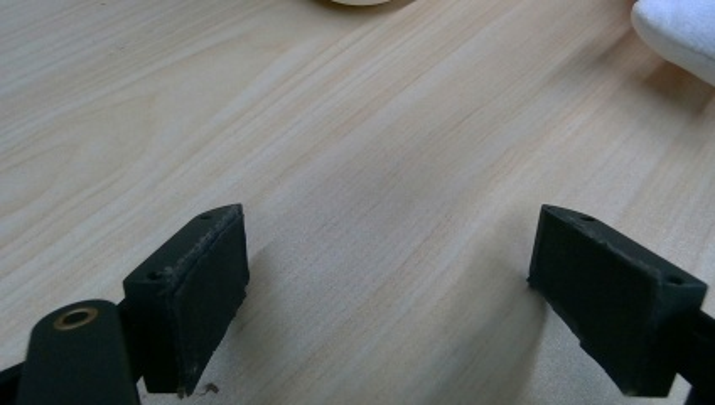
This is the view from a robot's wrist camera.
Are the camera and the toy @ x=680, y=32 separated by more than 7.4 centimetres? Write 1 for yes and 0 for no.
1

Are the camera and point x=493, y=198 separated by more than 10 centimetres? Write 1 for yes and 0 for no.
1

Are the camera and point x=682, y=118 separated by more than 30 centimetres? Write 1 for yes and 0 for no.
0

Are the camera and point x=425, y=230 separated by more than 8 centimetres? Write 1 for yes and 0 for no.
1

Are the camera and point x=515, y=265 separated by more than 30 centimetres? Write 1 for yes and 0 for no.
0

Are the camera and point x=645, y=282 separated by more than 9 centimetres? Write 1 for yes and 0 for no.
0

